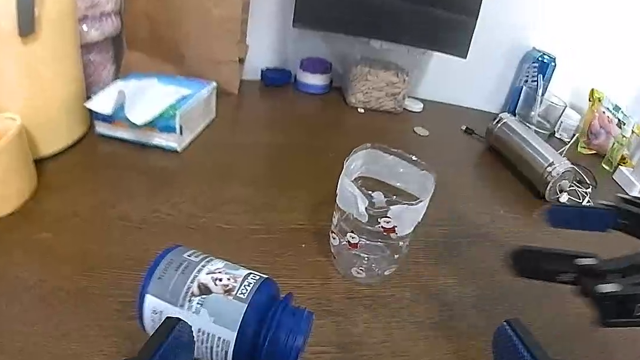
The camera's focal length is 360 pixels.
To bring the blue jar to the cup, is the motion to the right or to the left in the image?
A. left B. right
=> B
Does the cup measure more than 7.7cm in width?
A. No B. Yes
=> A
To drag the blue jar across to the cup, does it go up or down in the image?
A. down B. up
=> B
